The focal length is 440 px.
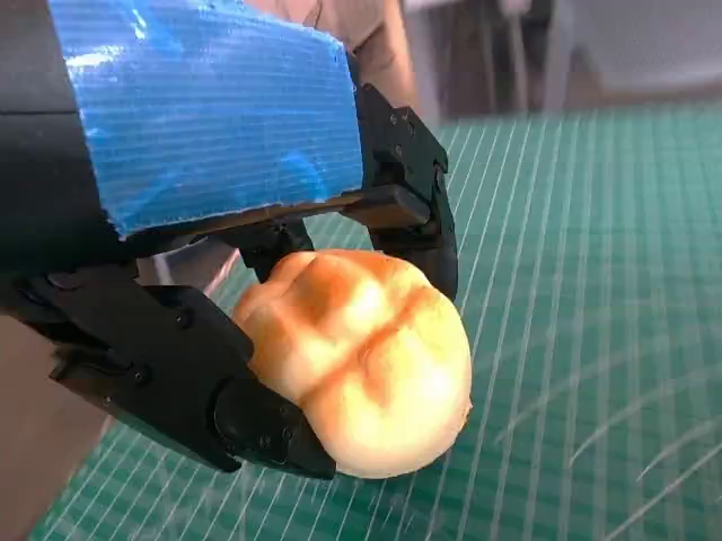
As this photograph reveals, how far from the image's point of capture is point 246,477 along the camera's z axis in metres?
0.172

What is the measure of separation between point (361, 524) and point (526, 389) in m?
0.078

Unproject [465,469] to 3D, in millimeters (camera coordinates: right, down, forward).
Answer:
(37, 69, 155)

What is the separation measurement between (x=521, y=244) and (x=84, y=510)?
23.1 cm

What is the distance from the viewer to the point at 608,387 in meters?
0.163

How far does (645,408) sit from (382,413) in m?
0.112

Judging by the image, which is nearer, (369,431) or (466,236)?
(369,431)

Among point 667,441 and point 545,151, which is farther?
point 545,151

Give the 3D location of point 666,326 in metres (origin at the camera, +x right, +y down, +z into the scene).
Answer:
(0.122, 0.021, 0.174)

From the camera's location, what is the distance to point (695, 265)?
0.191m

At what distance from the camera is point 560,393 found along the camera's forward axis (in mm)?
166

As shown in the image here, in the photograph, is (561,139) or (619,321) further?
(561,139)

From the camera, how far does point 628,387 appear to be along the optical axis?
0.161 meters

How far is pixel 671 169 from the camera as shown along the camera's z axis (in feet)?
0.783

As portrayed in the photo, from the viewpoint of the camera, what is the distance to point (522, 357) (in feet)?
0.593

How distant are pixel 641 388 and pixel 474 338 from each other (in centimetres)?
6.4

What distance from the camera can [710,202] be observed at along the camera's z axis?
0.215 meters
